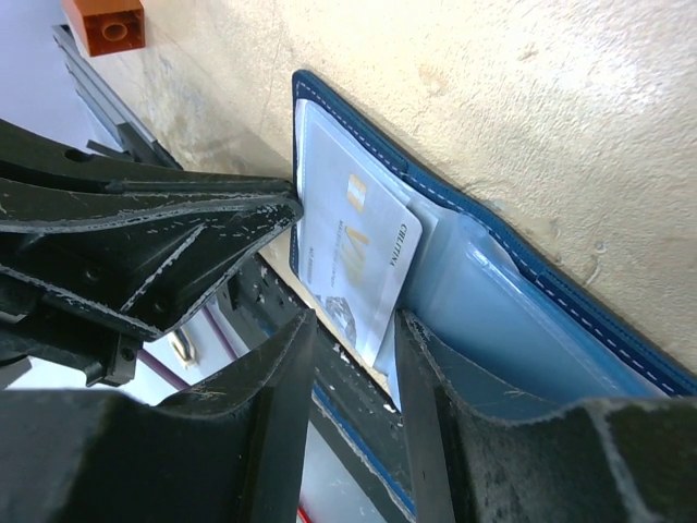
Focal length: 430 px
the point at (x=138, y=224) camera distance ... 15.2 cm.
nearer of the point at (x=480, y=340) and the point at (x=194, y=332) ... The point at (x=480, y=340).
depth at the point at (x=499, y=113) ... 9.2 cm.
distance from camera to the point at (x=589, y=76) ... 7.5 cm.
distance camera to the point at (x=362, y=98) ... 12.4 cm.
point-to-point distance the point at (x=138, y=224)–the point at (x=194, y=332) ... 47.0 cm.
